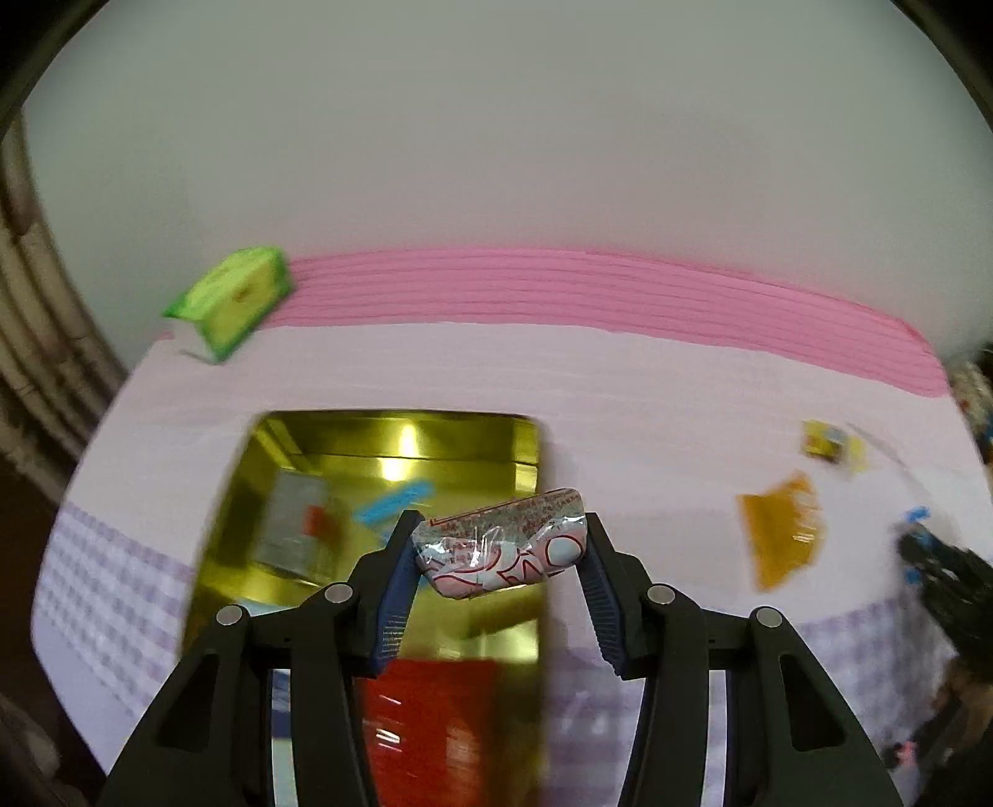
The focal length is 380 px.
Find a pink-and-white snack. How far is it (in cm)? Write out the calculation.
Pixel: (522, 542)
Edge pixels: (419, 565), (586, 526)
Size in pixels = sqrt((586 - 419)^2 + (565 - 526)^2) = 171 px
True size ≈ 4.8 cm
Distance = focal length * true size / size in pixels = 380 * 4.8 / 171 = 10.7 cm
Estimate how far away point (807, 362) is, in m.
0.294
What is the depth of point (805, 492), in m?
0.178
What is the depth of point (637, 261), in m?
0.385
